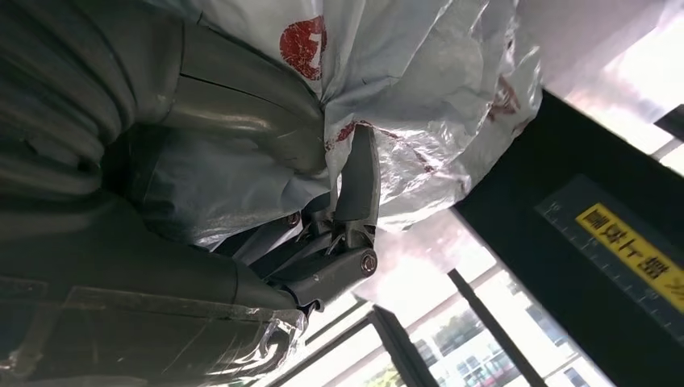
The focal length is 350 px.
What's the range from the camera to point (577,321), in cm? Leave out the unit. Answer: 24.5
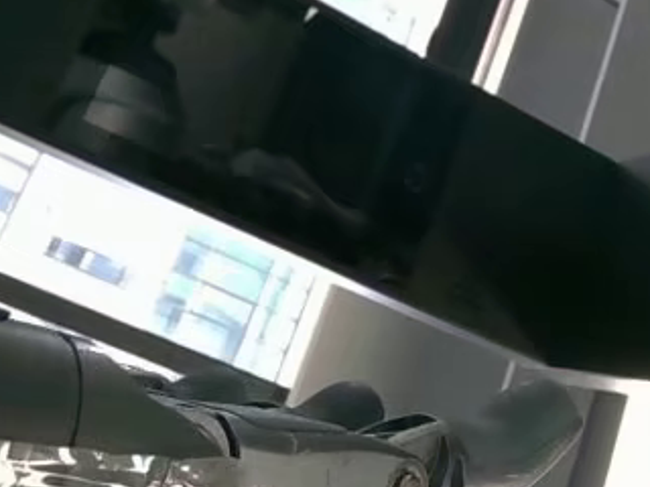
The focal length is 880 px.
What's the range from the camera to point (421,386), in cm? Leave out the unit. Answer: 309.2
